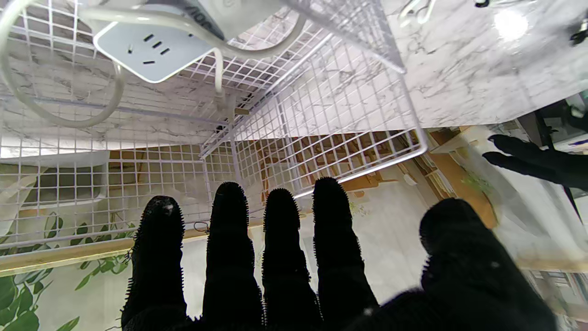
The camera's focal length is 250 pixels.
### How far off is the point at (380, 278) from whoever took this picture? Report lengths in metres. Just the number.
0.711

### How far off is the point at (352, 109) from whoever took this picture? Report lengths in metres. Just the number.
0.481

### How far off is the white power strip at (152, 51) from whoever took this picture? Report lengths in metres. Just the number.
0.162

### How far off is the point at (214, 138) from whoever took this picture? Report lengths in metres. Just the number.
0.477

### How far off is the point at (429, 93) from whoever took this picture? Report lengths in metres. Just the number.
0.475

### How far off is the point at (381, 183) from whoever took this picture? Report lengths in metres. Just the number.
0.889

